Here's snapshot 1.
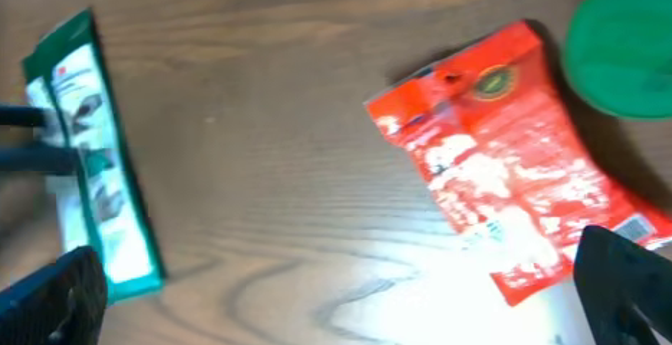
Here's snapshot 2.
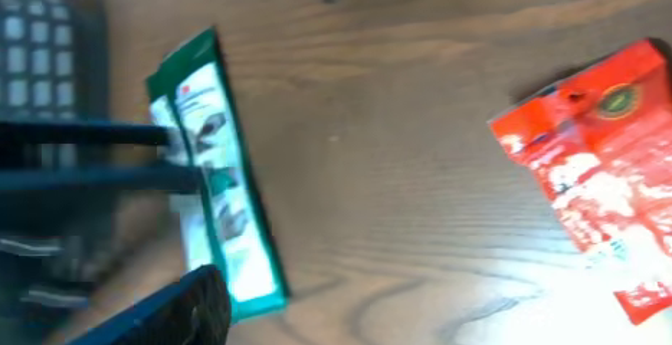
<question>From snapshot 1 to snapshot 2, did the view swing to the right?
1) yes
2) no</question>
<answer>2</answer>
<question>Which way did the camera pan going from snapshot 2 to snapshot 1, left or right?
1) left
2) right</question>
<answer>2</answer>
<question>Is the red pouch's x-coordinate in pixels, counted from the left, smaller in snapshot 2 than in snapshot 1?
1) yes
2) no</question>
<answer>2</answer>
